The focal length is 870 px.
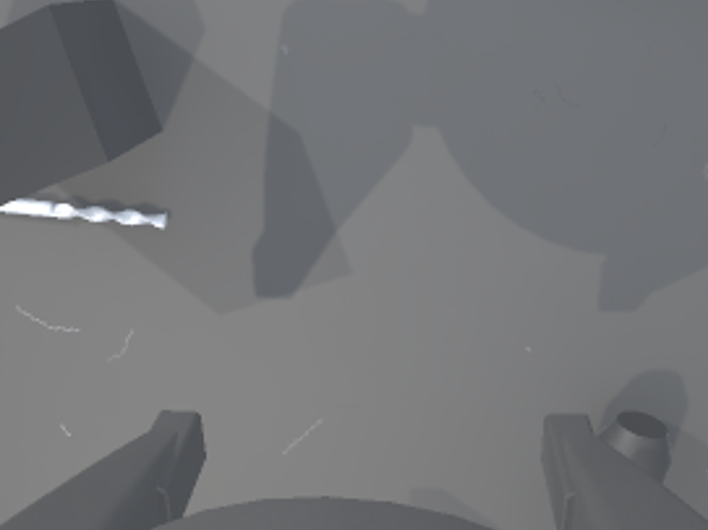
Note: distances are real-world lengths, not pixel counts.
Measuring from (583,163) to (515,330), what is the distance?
0.142 feet

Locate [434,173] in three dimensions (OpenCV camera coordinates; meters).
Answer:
(0.018, -0.021, 0.193)

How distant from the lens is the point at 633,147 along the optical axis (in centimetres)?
18.5

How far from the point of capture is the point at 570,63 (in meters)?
0.181

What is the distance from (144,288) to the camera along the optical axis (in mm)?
211

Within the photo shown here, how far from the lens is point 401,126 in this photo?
0.190 meters

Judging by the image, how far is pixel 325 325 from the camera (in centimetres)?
20.8

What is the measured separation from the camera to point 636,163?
0.187 m

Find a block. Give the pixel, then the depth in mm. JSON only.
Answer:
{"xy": [43, 100], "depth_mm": 163}

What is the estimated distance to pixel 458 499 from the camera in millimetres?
221

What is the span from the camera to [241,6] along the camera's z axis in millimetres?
186

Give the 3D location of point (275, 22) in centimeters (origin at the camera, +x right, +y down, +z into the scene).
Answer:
(-1.8, -5.4, 18.6)
